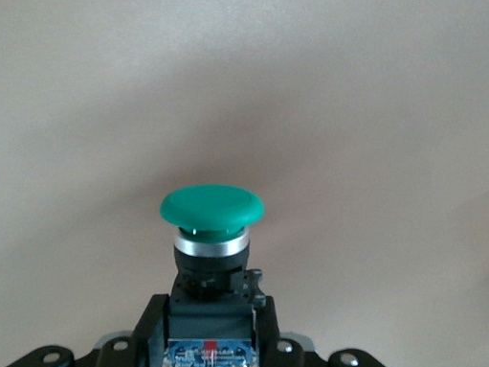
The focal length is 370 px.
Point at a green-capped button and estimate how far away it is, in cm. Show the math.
Position in the image: (211, 213)
Endpoints: (161, 213), (263, 213)
Apparent size = 263 - 161 = 102 px
Actual size ≈ 3.9 cm
Distance from the camera = focal length · actual size / apparent size = 370 · 3.9 / 102 = 14.1 cm
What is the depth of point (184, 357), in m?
0.143
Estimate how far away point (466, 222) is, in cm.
33.8
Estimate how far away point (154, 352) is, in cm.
13.2
